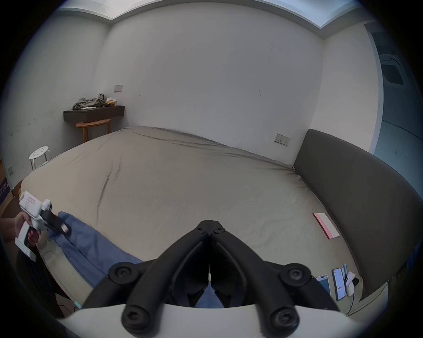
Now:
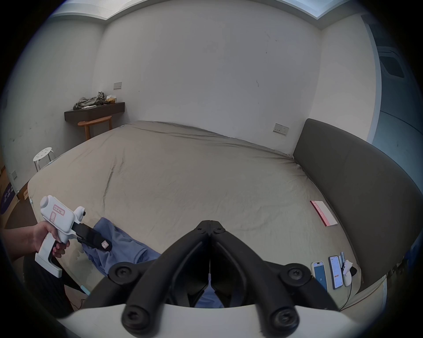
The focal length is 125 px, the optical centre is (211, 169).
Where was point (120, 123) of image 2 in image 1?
[119, 127]
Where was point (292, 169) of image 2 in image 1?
[293, 181]
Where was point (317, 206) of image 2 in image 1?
[320, 218]
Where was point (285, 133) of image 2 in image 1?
[286, 144]
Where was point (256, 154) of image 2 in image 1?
[257, 165]
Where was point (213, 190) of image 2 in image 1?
[215, 204]
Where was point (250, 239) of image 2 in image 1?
hidden
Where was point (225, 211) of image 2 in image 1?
[228, 226]
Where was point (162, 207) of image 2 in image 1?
[161, 221]
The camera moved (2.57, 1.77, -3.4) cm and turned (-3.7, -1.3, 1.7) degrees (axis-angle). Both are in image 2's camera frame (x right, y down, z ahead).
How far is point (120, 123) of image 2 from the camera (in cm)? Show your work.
Match in image 1: (119, 127)
Lens distortion: too large to triangulate
Depth ~ 144.5 cm
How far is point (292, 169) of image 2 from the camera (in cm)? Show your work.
Match in image 1: (293, 181)
Lens distortion: too large to triangulate
Depth ~ 95.4 cm
